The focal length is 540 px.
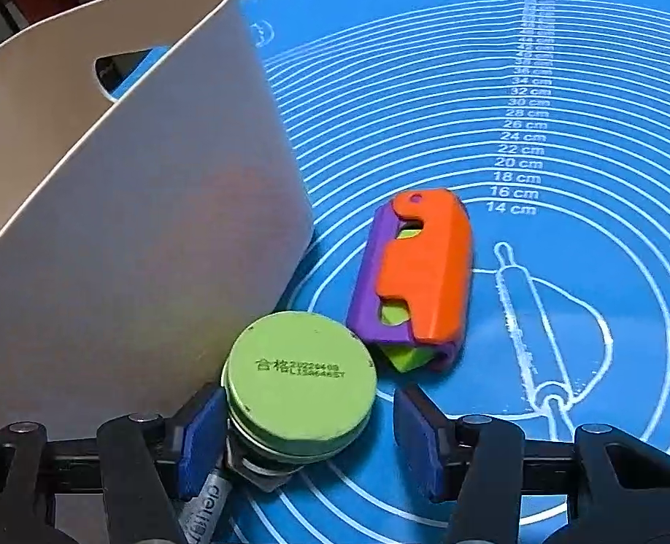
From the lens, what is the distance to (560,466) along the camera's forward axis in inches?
3.42

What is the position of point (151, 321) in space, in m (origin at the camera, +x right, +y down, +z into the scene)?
(-0.051, 0.014, 0.147)

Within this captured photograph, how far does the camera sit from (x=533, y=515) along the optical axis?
0.14m

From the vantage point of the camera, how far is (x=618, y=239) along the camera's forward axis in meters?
0.19

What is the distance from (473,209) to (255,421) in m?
0.13

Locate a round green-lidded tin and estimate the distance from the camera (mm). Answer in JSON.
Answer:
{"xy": [298, 379], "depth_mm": 147}

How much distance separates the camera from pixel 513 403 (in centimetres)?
16.7

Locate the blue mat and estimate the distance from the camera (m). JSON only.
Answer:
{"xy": [651, 168], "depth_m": 0.209}

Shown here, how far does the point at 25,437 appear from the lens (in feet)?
0.27

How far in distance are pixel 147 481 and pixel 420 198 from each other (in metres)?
0.16

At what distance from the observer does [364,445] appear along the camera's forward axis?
17.4cm

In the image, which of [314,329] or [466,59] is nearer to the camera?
[314,329]

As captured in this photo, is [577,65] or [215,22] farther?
[577,65]

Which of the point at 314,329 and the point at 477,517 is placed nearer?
the point at 477,517

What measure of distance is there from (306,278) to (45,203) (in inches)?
5.21

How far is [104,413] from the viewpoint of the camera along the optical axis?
137mm

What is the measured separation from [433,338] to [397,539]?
64 millimetres

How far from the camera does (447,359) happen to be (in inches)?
7.08

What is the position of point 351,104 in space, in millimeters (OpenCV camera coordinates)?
(10, -96, 303)
